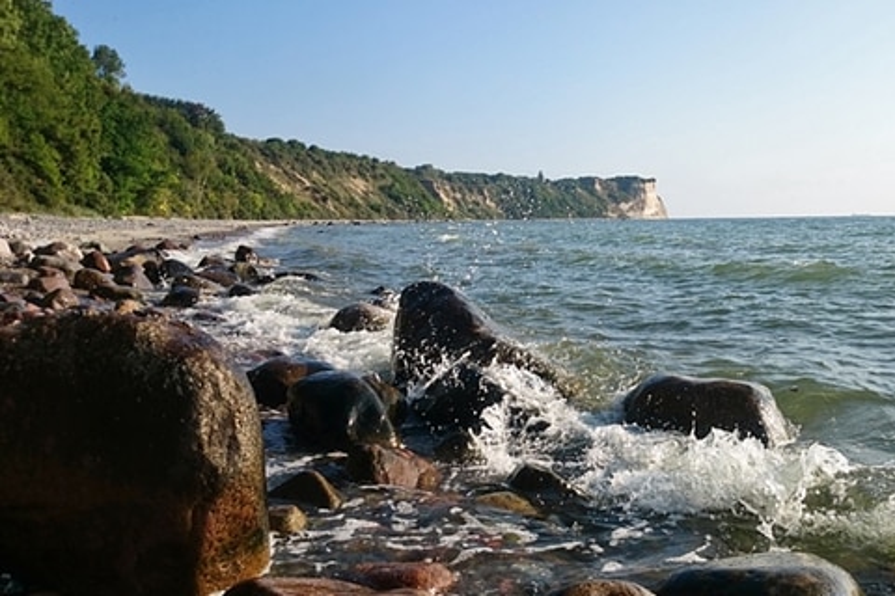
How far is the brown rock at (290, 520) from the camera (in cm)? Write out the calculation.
Edges: (268, 522), (308, 522)
Physical size ≈ 24.3 cm
Apparent size = 308 - 268 = 40 px
Focal length ≈ 820 px
Depth = focal length · physical size / apparent size = 820 · 24.3 / 40 = 498.1 cm
